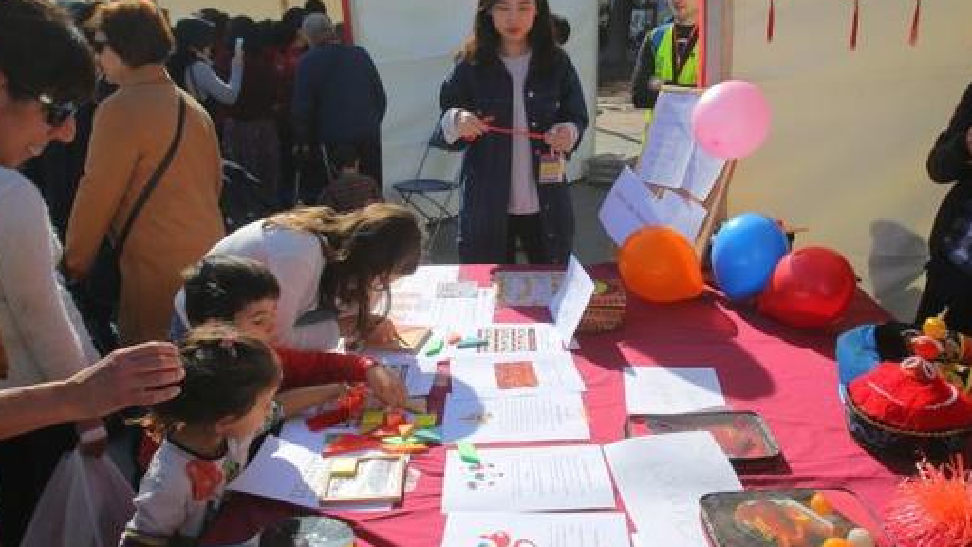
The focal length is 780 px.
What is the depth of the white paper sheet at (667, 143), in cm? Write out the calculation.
Edge pixels: (681, 89), (659, 186)
Actual span: about 35.5 cm
Span in the image = sqrt((681 - 659)^2 + (186 - 89)^2) = 99 px
Distance = focal length * actual span / span in the image = 780 * 35.5 / 99 = 279.7 cm
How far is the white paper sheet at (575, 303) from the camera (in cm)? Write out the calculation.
Edge pixels: (573, 255), (567, 350)
Actual span: about 25.8 cm
Span in the image = sqrt((573 - 567)^2 + (350 - 255)^2) = 95 px
Distance = focal length * actual span / span in the image = 780 * 25.8 / 95 = 211.8 cm
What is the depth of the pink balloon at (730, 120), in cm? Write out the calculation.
Edge pixels: (732, 79), (732, 160)
Actual span: about 25.3 cm
Span in the image = 160 - 79 = 81 px
Distance = focal length * actual span / span in the image = 780 * 25.3 / 81 = 243.6 cm
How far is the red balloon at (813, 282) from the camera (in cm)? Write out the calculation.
Edge pixels: (757, 298), (854, 298)
Actual span: about 26.5 cm
Span in the image = 854 - 757 = 97 px
Distance = focal length * actual span / span in the image = 780 * 26.5 / 97 = 213.1 cm
